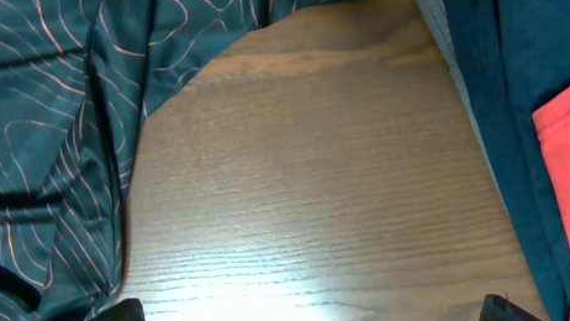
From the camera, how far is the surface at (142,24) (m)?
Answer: 0.292 meters
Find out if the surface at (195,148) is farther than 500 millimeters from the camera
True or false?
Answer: false
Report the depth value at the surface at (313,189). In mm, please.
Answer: 290 millimeters
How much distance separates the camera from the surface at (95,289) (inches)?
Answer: 11.7 inches
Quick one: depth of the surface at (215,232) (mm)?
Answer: 293 millimeters
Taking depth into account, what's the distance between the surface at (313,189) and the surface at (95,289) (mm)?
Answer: 177 millimeters
